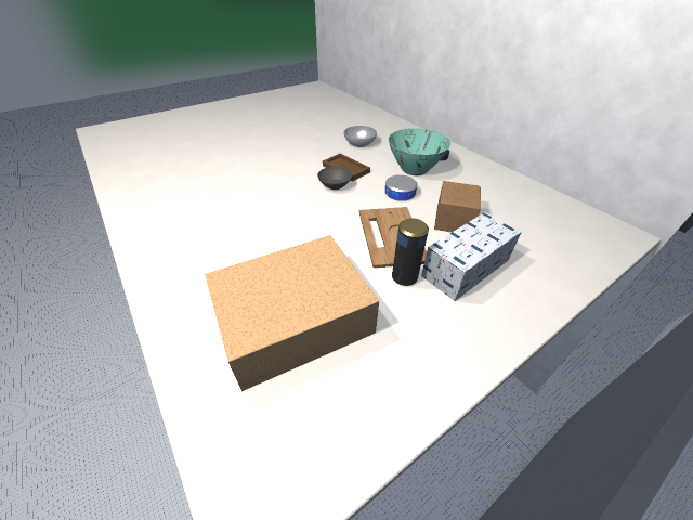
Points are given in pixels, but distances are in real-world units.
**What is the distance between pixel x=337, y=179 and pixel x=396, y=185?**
About 18.0 centimetres

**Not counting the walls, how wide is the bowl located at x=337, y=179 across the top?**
About 9.3 centimetres

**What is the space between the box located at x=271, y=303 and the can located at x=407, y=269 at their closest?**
About 9.5 centimetres

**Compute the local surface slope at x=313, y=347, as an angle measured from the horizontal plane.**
About 90 deg

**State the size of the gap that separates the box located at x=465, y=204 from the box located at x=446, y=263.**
About 1.7 centimetres

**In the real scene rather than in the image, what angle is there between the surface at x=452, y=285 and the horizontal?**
About 90 deg

